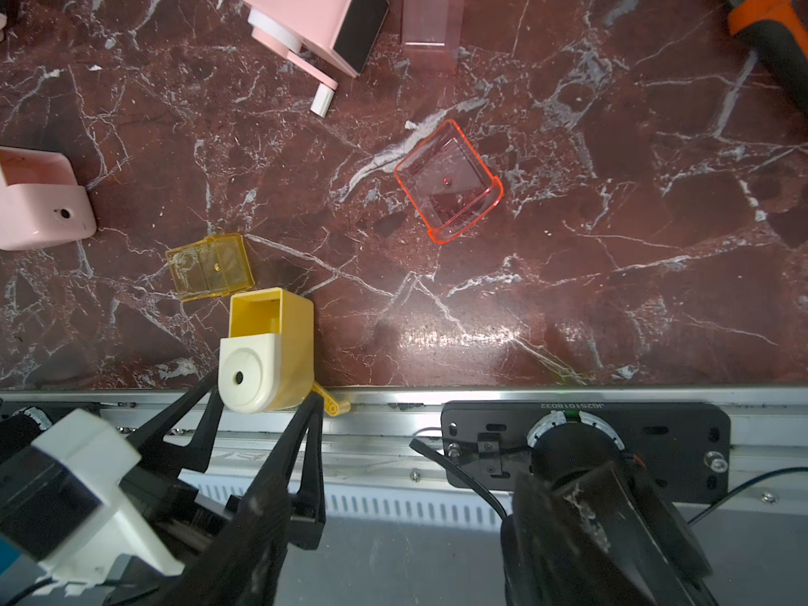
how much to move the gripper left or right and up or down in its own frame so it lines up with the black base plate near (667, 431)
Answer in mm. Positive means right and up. (196, -105)
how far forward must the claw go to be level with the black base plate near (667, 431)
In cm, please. 12.2
